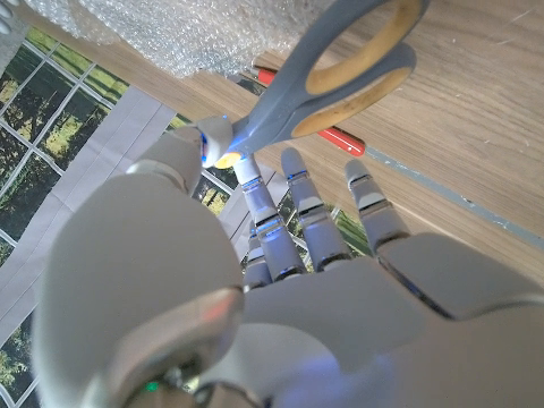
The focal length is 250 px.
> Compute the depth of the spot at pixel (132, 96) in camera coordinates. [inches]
24.5 inches.
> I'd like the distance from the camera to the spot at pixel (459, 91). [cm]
20.4 centimeters.
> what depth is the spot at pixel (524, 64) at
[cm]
17.0 centimeters.
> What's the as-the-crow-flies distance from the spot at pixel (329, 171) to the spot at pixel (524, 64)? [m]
0.279 meters.
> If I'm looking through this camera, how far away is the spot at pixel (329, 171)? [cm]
44.2 centimeters.
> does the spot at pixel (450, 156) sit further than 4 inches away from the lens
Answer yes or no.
Yes.
